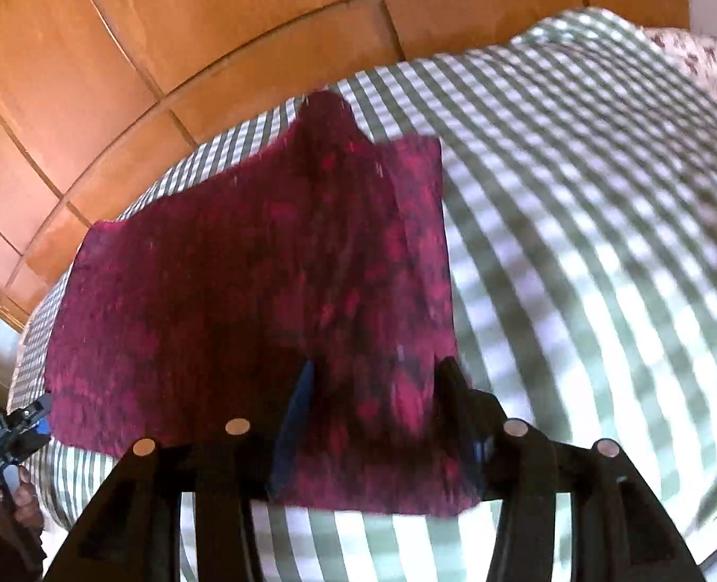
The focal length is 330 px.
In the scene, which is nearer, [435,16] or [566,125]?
[566,125]

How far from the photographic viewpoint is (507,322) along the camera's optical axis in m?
0.152

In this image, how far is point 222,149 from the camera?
0.445 metres

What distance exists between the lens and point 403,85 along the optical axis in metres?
0.350

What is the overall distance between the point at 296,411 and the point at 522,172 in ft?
0.713

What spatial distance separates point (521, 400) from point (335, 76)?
0.522 metres

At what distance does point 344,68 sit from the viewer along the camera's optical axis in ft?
1.430

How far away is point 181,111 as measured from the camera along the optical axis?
452 mm

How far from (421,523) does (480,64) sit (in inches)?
17.89

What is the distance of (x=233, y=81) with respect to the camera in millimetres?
429

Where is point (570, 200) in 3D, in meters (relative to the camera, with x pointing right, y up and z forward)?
(0.140, 0.060, 0.177)

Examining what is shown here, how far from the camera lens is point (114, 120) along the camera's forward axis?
42.7cm

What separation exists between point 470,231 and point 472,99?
204 mm

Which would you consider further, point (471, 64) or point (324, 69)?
point (324, 69)

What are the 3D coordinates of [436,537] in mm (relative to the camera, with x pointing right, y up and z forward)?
(32, -107, 108)

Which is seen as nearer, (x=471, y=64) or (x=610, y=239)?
(x=610, y=239)

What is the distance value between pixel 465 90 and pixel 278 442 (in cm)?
38.0

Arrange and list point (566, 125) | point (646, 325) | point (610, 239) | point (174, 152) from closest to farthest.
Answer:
point (646, 325)
point (610, 239)
point (566, 125)
point (174, 152)

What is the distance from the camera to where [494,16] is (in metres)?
0.354

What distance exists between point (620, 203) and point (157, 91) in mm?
652

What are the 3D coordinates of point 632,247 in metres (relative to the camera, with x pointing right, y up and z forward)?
(0.160, 0.025, 0.140)

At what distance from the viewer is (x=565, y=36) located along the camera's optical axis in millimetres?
295

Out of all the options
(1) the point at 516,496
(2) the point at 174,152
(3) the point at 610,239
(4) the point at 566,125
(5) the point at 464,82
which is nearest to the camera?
(1) the point at 516,496
